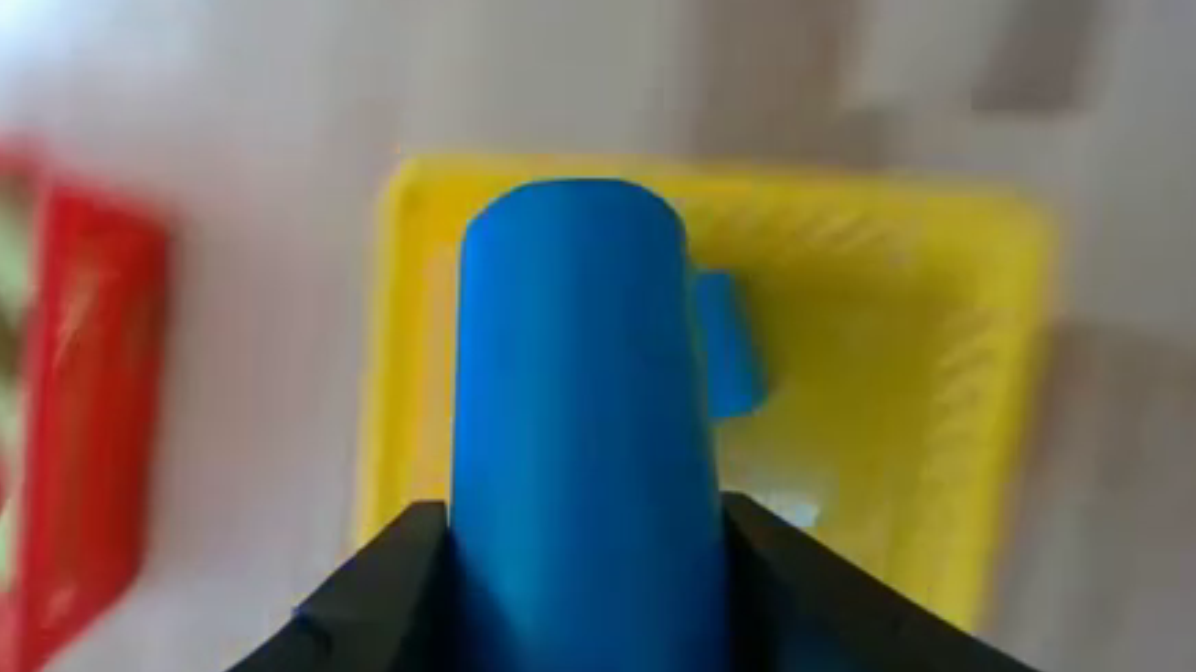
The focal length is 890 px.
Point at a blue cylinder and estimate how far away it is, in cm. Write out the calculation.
Pixel: (582, 473)
Endpoints: (450, 467), (710, 463)
Span in pixels = sqrt((710 - 450)**2 + (467 - 463)**2) = 260 px
Actual span ~ 2.8 cm
Distance = focal length * actual span / span in pixels = 890 * 2.8 / 260 = 9.6 cm
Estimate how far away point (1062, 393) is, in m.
0.181
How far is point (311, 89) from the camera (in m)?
0.239
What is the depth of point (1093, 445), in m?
0.180
